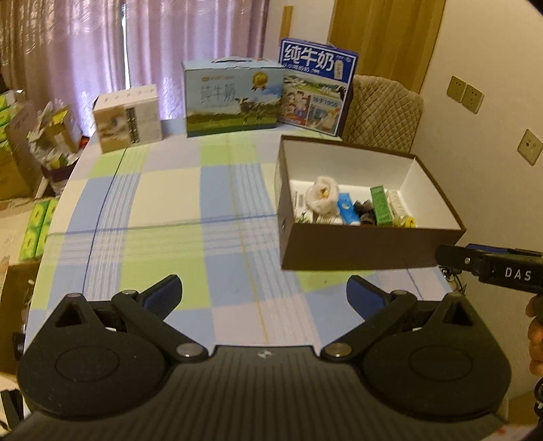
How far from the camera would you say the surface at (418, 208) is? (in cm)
51.8

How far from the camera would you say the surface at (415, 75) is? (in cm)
79.6

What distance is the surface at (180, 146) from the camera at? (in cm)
63.4

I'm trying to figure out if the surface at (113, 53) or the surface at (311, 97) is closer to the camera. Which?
surface at (311, 97)

